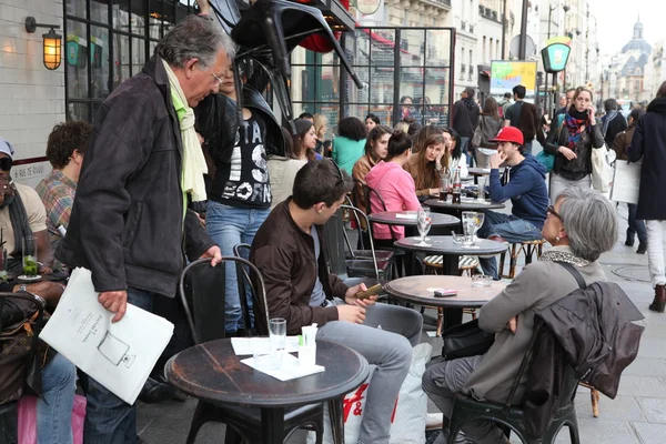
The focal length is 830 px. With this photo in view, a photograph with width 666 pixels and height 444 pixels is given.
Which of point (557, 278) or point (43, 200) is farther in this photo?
point (43, 200)

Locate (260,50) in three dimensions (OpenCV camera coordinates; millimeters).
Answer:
(-450, -1062, 5141)

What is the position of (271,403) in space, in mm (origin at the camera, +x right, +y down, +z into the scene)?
(-196, 577, 2639)

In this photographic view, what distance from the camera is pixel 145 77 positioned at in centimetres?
313

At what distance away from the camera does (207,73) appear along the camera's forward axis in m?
3.21

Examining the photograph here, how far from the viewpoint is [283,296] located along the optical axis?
11.8ft

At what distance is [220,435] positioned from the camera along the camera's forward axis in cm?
437

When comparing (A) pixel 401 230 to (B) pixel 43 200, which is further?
(A) pixel 401 230

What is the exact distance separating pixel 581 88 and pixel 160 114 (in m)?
7.67

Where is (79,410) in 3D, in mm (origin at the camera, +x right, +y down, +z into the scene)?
(-1137, 843, 3721)

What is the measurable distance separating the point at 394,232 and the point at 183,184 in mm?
4182

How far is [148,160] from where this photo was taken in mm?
3107

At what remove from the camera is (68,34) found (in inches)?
297

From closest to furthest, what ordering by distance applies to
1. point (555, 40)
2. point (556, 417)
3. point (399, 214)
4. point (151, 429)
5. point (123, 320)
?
point (123, 320) → point (556, 417) → point (151, 429) → point (399, 214) → point (555, 40)

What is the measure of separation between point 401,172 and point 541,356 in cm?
412

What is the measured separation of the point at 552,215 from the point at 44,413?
2.31m

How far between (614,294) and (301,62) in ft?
41.4

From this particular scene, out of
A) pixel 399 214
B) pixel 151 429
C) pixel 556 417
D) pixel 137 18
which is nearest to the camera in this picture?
pixel 556 417

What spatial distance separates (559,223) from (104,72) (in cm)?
595

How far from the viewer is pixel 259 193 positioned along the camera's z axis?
508 cm

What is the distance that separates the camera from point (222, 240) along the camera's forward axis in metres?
5.00

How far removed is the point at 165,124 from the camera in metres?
3.14

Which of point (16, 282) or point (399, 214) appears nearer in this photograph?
point (16, 282)
